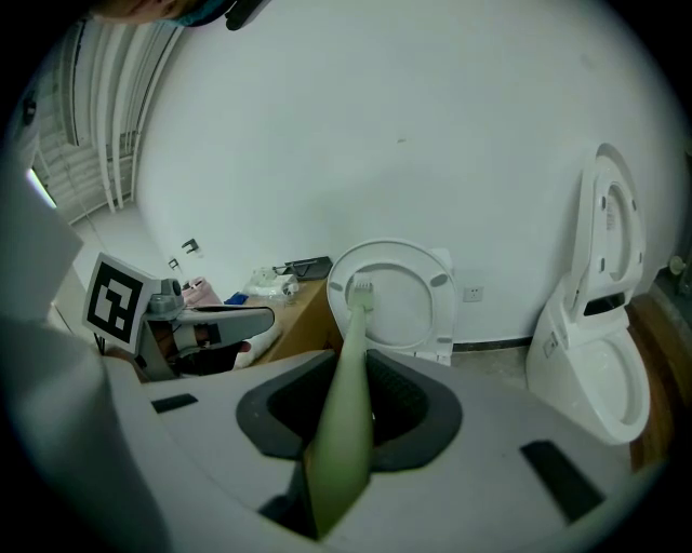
The spot at (314, 342) is less than 9 inches from camera, true? Answer yes or no. -> No.
between the spot at (477, 160) and the spot at (484, 311) which is further from camera -> The spot at (484, 311).
Now determine: the spot at (488, 189) or the spot at (346, 238), which is farther from the camera? -> The spot at (346, 238).
Guess how far the spot at (261, 318) is from the lens. -> 6.4 inches.
From where this photo was taken, how far away is the spot at (383, 226)? -> 22.8 inches.
Distance from the spot at (314, 342) to the spot at (346, 238)? -> 16.9 inches.
Between the spot at (261, 318) and the spot at (488, 189), how far is it? -> 25.9 inches.
